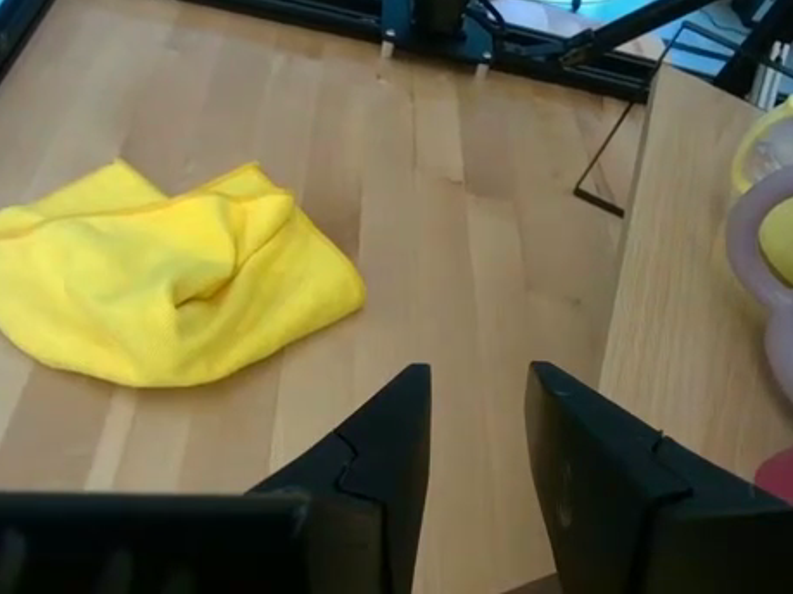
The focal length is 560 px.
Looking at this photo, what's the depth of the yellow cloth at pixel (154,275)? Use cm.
33.3 centimetres, roughly.
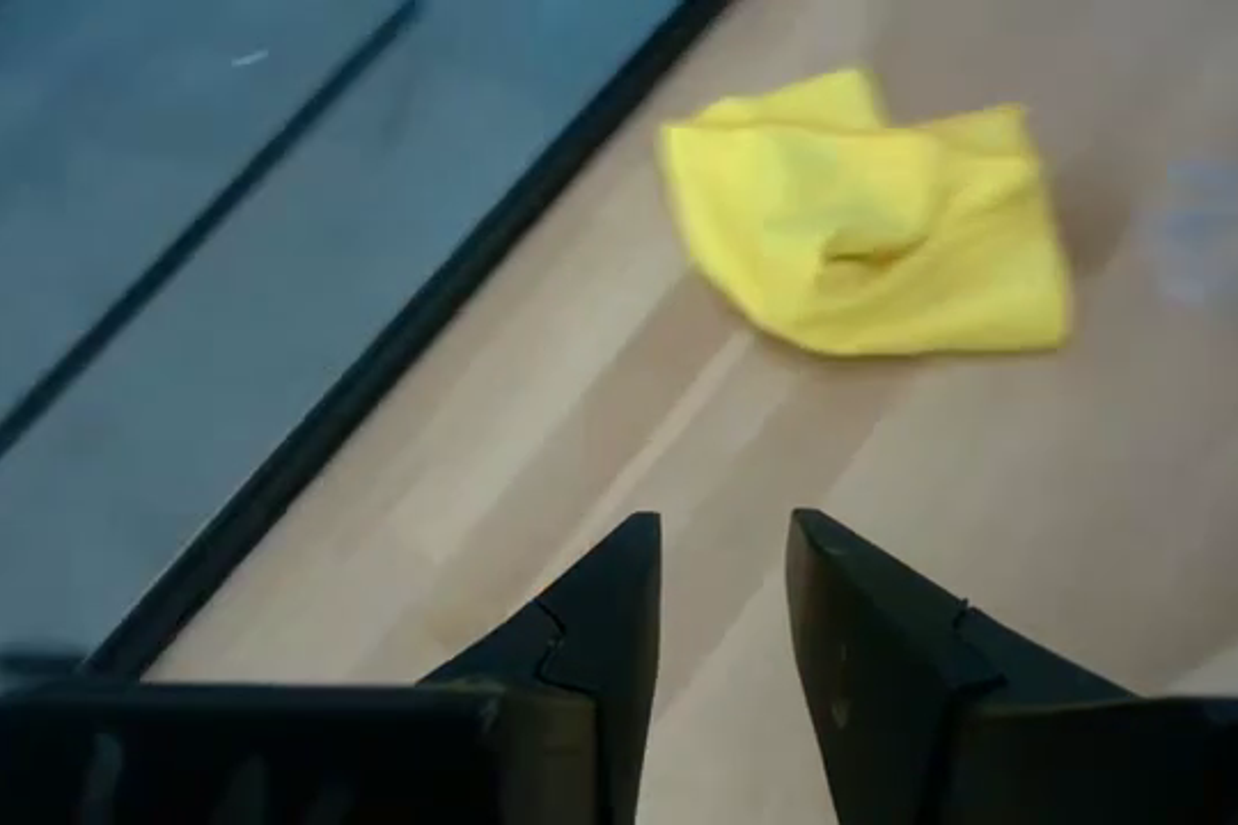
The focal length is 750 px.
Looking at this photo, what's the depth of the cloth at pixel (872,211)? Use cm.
40.1 centimetres, roughly.
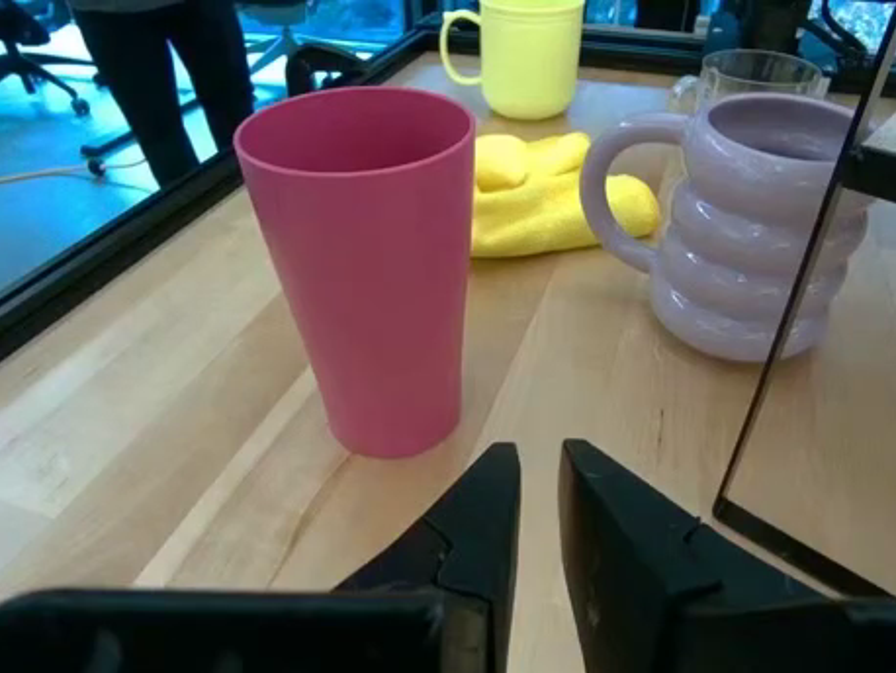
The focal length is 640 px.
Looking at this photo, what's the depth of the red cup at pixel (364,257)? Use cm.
19.8 centimetres, roughly.
